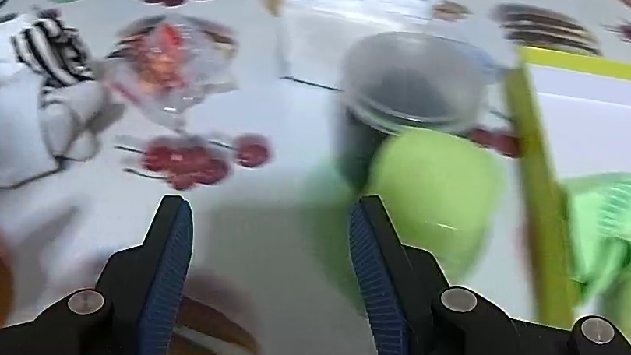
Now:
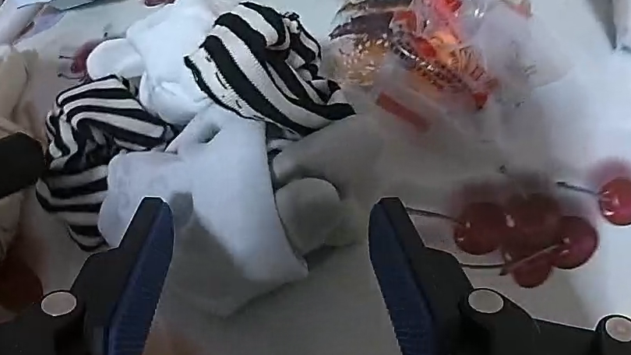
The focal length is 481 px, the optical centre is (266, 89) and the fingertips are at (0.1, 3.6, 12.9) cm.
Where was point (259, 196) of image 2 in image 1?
[31, 114]
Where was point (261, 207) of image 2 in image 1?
[31, 120]
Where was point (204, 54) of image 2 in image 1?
[21, 36]
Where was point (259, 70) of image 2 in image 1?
[47, 50]
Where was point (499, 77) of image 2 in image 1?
[189, 83]
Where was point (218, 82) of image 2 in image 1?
[24, 49]
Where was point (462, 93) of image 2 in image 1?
[160, 85]
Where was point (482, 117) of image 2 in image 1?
[173, 103]
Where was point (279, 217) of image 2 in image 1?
[38, 124]
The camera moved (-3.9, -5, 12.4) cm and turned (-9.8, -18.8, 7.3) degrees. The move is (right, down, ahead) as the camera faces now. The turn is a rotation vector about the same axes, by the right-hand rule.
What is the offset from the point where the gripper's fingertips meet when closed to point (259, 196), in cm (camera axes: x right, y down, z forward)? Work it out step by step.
In image 1: (31, 114)
Lens distortion: noticeable, but triangulation still works here
Corrected for the turn = (31, 114) rotated by (9.8, 18.8, -7.3) degrees = (204, 50)
Disparity in y = 50 - 196 = -146 px
Pixels from centre = 50 - 89 = -39 px
Depth = (focal length * move down - pixels from centre * move ahead) / disparity = (481 * (-5) - (-39) * 12.4) / (-146) = (-2405 - (-483.6)) / (-146) = -1921.4 / (-146) = 13.2 cm
Right of the camera = (x - centre x) * depth / focal length = (259 - 266) * 13.2 / 481 = -0.2 cm
Down from the camera = (y - centre y) * depth / focal length = (196 - 89) * 13.2 / 481 = 2.9 cm
From the fingertips = (right, down, depth) - fingertips = (-0.2, 2.9, 13.2) - (0.1, 3.6, 12.9) = (-0.3, -0.7, 0.3) cm
Between the fingers? yes
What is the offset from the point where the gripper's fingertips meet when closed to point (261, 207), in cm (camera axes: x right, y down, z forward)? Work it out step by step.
In image 1: (31, 120)
Lens distortion: noticeable, but triangulation still works here
Corrected for the turn = (31, 120) rotated by (9.8, 18.8, -7.3) degrees = (205, 55)
Disparity in y = 55 - 207 = -152 px
Pixels from centre = 55 - 89 = -34 px
Depth = (focal length * move down - pixels from centre * move ahead) / disparity = (481 * (-5) - (-34) * 12.4) / (-152) = (-2405 - (-421.6)) / (-152) = -1983.4 / (-152) = 13.0 cm
Right of the camera = (x - centre x) * depth / focal length = (261 - 266) * 13.0 / 481 = -0.1 cm
Down from the camera = (y - centre y) * depth / focal length = (207 - 89) * 13.0 / 481 = 3.2 cm
From the fingertips = (right, down, depth) - fingertips = (-0.1, 3.2, 13.0) - (0.1, 3.6, 12.9) = (-0.2, -0.4, 0.1) cm
Between the fingers? yes
